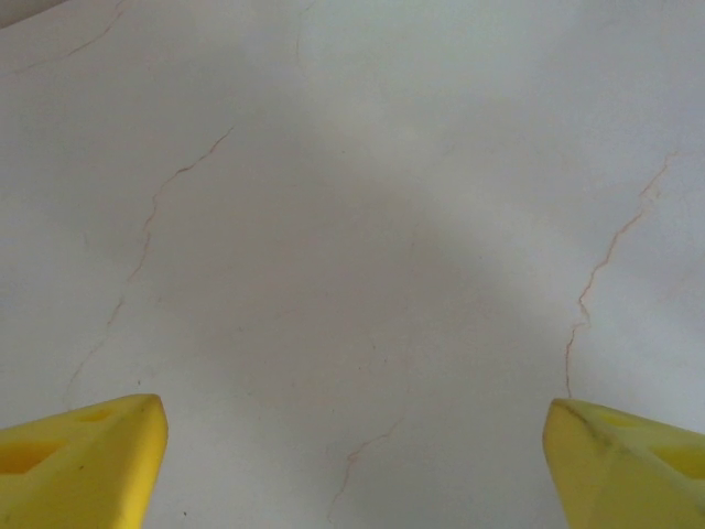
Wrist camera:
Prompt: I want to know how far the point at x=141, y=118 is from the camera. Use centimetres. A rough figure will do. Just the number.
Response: 32

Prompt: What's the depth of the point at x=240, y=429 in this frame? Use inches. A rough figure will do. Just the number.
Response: 9

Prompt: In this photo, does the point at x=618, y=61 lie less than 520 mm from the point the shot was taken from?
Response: yes

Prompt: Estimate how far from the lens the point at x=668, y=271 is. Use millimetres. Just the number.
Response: 221

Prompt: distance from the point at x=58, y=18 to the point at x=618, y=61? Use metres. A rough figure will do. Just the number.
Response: 0.45

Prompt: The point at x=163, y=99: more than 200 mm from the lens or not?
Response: yes

